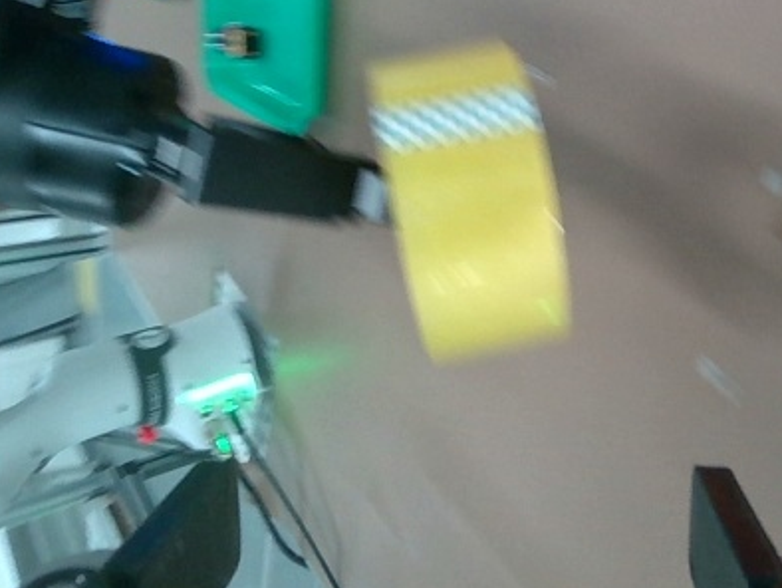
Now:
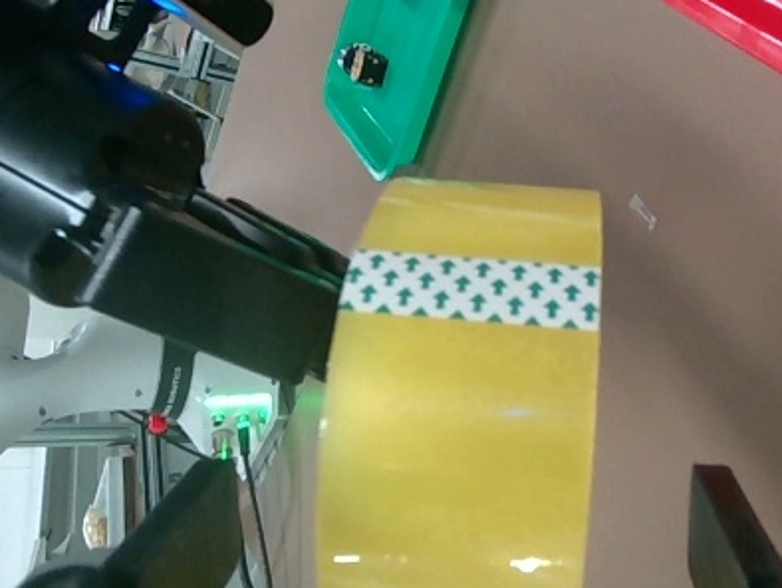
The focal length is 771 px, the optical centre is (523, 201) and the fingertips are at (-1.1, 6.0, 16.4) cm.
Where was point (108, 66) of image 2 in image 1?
[98, 39]
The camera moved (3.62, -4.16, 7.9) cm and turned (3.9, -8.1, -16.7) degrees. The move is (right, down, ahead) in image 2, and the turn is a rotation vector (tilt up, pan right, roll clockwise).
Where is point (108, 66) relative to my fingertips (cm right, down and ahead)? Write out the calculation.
In image 1: (98, 39)
Lens distortion: small
Without the rotation = (98, 39) rotated by (-3.9, 8.1, 16.7) degrees = (286, 9)
Disparity in x = 286 - 108 = 178 px
Pixels from centre = 286 - 523 = -237 px
Depth = (focal length * move right - pixels from centre * move ahead) / disparity = (771 * 3.62 - (-237) * 7.9) / 178 = (2791.02 - (-1872.3)) / 178 = 4663.32 / 178 = 26.2 cm
Right of the camera = (x - centre x) * depth / focal length = (108 - 523) * 26.2 / 771 = -14.1 cm
Down from the camera = (y - centre y) * depth / focal length = (66 - 201) * 26.2 / 771 = -4.6 cm
From the fingertips = (right, down, depth) - fingertips = (-14.1, -4.6, 26.2) - (-1.1, 6.0, 16.4) = (-13.0, -10.6, 9.8) cm
Between the fingers? no
